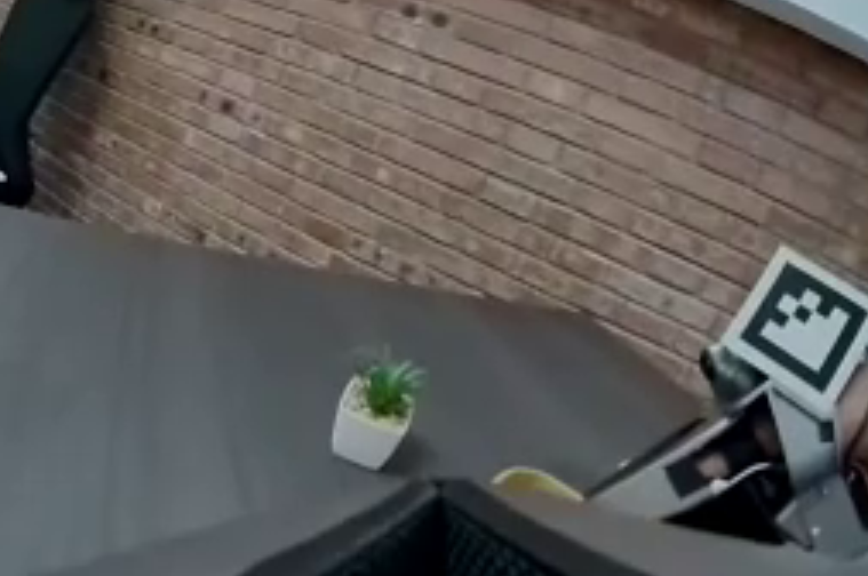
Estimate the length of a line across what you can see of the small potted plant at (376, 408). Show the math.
Real size ≈ 8.3 cm
Edges: (353, 462), (397, 361)
Apparent size = √((397 - 353)² + (462 - 361)²) = 110 px
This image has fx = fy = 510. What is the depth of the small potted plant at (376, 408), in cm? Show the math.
Depth = focal length · real size / apparent size = 510 · 8.3 / 110 = 38.5 cm
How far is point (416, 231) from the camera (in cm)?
111.3
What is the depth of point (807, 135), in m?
0.845
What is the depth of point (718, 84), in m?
0.891
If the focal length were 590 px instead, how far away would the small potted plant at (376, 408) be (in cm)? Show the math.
Depth = focal length · real size / apparent size = 590 · 8.3 / 110 = 44.5 cm
